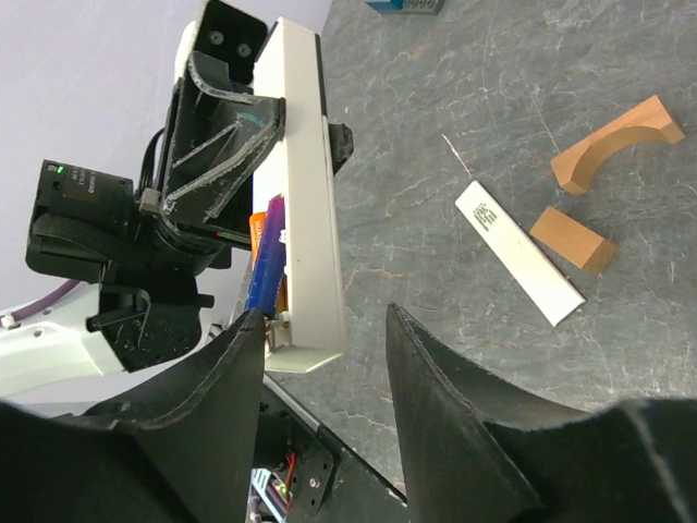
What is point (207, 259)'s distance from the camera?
1.035 ft

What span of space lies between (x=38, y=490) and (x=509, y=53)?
0.492 m

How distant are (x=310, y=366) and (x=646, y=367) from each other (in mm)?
242

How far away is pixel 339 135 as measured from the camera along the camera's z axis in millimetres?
189

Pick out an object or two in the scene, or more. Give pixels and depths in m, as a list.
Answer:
- remote control (520, 253): 0.381 m

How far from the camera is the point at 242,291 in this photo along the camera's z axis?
0.768 meters

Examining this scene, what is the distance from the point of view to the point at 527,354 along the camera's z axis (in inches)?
14.14

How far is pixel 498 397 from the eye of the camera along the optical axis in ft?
0.255

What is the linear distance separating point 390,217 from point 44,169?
336mm

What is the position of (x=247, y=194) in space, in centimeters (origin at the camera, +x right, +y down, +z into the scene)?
(-5.1, -3.4, 23.8)

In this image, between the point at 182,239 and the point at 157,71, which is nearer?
the point at 182,239

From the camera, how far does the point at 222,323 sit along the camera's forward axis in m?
0.807

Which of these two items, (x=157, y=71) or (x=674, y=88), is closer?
(x=674, y=88)

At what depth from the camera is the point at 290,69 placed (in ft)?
0.643

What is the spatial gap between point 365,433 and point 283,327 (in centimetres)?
35.4

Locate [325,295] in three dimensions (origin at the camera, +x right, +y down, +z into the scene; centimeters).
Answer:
(-0.8, 1.1, 15.4)

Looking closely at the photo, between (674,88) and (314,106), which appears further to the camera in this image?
(674,88)

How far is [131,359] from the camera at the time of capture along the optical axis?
1.097 ft
